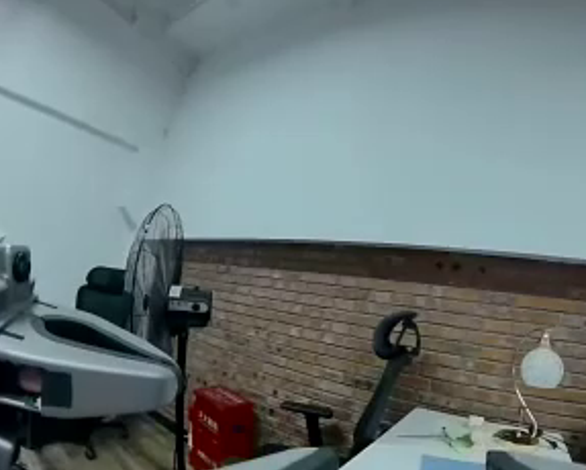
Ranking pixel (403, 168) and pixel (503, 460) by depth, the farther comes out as pixel (403, 168).
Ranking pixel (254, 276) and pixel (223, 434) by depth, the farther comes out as pixel (254, 276).
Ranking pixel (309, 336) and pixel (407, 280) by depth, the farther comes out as pixel (309, 336).
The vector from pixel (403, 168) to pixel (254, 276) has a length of 3.5 ft.
